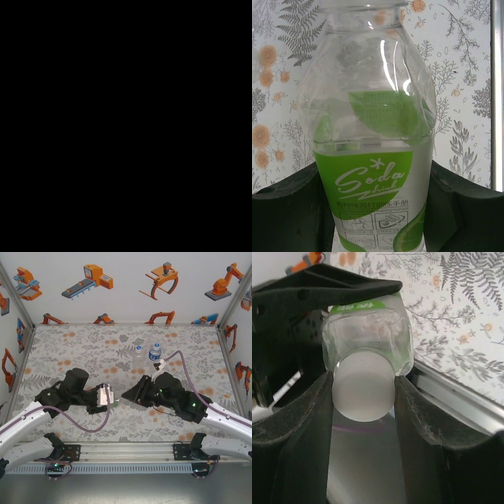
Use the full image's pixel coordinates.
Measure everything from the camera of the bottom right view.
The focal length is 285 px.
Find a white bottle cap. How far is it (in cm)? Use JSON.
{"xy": [363, 391], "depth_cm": 14.0}
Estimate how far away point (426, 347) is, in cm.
45.1
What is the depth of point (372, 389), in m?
0.139
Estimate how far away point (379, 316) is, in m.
0.180
